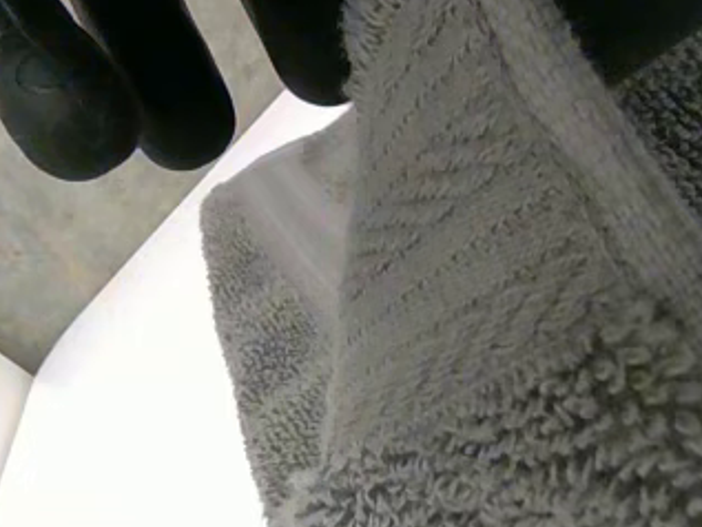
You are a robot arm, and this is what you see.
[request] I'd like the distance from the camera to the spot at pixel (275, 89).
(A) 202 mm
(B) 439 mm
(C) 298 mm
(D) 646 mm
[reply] (D)
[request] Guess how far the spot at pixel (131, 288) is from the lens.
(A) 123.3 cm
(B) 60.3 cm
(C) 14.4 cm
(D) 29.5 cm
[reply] (B)
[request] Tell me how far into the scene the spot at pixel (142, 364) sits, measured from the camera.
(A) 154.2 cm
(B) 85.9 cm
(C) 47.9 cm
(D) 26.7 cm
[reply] (C)
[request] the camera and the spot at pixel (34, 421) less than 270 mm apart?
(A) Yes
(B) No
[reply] (B)
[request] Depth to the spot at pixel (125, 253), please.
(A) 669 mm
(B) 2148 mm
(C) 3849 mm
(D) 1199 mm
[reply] (A)
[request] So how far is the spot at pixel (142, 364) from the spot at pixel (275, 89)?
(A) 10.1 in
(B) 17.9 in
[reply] (A)
